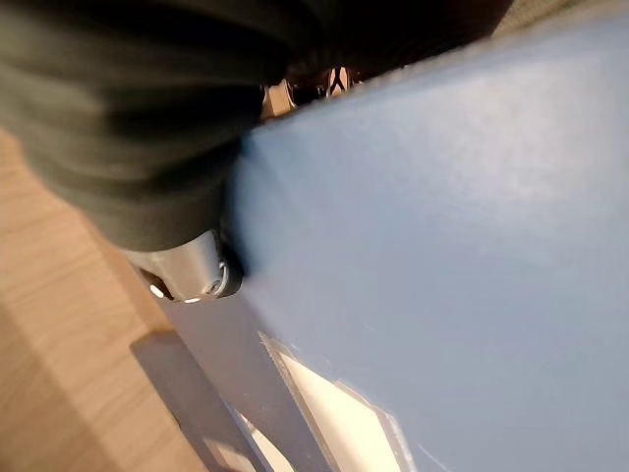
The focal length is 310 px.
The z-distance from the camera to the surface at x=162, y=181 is 7 centimeters.
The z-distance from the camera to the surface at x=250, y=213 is 8 centimeters.
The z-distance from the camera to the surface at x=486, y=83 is 4 centimeters.
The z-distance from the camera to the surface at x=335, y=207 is 6 centimeters.
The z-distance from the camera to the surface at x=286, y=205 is 7 centimeters.
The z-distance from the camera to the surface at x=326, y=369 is 10 centimeters.
